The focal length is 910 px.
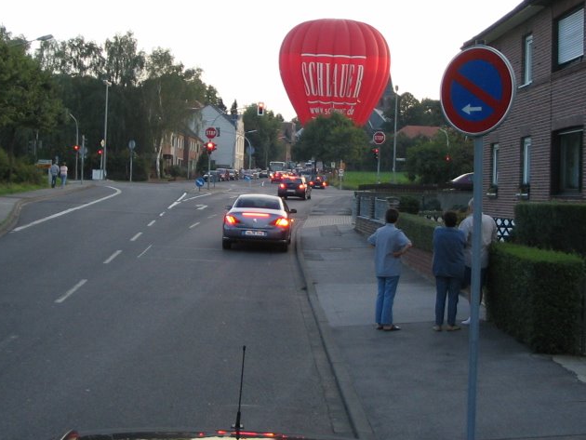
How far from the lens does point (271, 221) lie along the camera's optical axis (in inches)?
931

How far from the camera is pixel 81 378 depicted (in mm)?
9225

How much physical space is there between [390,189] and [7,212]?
2029 cm

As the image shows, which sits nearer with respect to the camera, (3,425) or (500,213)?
(3,425)

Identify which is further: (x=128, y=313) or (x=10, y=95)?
(x=10, y=95)

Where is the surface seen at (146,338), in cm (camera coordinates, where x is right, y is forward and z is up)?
(-187, 1165, -150)

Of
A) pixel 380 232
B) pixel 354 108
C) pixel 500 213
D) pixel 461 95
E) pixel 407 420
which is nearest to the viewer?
pixel 461 95

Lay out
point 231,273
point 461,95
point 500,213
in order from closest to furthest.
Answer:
point 461,95 → point 231,273 → point 500,213

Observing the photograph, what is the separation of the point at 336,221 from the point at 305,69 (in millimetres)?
6551

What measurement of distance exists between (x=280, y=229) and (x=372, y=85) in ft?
50.8

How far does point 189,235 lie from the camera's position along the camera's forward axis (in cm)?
2659

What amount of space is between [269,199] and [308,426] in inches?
708

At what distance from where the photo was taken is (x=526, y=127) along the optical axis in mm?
22312

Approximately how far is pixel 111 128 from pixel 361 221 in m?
53.5

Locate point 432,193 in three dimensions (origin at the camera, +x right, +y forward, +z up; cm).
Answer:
(631, 4114, 123)

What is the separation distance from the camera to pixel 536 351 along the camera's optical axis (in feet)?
34.0

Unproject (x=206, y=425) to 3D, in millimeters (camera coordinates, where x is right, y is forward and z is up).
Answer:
(-717, 7562, -1690)

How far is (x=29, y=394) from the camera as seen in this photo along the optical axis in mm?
8434

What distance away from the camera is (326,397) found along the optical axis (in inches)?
354

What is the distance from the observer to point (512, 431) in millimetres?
7452

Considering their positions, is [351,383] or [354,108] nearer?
[351,383]

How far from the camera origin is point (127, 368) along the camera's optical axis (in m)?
9.78

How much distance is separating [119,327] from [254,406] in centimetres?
440
